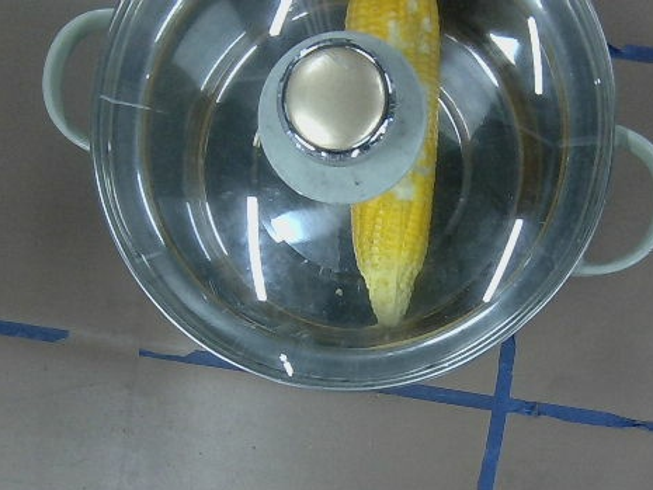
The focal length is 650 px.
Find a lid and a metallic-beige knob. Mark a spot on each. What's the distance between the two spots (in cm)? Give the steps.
Lid: at (348, 193), depth ≈ 26.7 cm
Metallic-beige knob: at (336, 91), depth ≈ 23.7 cm
Offset across the image ≈ 3.0 cm
Depth offset = 26.7 - 23.7 = 3.0 cm
Straight-line distance = √(offset across the image² + depth offset²) = √(3.0² + 3.0²) = 4.2 cm
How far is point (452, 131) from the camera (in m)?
0.390
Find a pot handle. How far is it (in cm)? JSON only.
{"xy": [629, 141], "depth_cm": 30.7}
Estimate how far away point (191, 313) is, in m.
0.315
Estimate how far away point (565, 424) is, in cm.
43.2
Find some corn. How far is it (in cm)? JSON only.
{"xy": [392, 223], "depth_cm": 34.4}
